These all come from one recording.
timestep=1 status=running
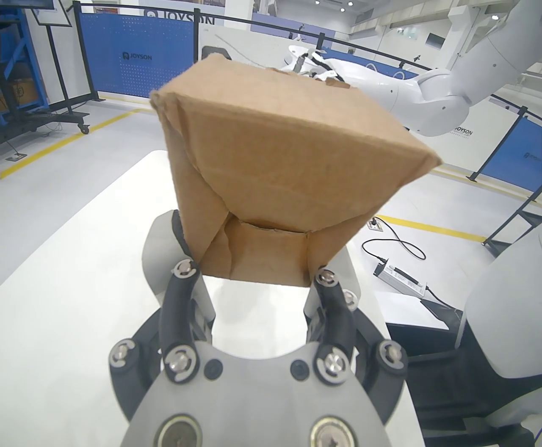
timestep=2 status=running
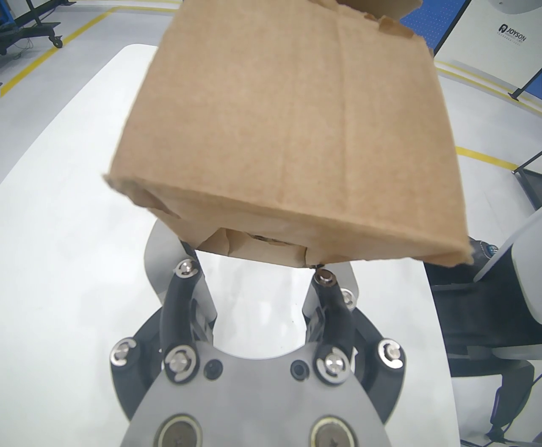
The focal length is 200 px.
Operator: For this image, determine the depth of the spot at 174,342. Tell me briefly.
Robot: Close to 0.2 ft.
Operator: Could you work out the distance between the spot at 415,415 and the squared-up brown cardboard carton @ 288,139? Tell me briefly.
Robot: Approximately 1.0 ft.
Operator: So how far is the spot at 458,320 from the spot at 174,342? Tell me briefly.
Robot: It's about 2.5 ft.
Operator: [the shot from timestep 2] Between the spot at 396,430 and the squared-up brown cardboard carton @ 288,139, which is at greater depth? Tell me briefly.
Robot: Farther: the spot at 396,430
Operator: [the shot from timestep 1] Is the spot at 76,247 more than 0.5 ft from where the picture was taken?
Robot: yes
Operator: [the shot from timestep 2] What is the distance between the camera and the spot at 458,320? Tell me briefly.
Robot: Roughly 1.7 ft.
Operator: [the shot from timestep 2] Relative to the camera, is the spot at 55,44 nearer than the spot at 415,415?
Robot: no
